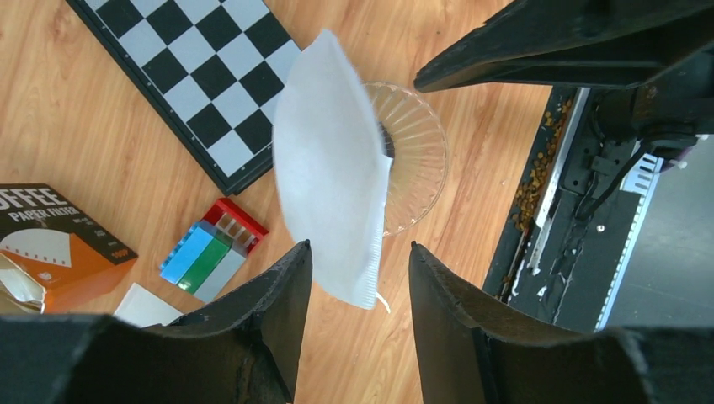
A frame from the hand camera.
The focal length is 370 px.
Say whether the orange filter box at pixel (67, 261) is less than 20 inches from the pincer tips. Return JSON.
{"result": true}
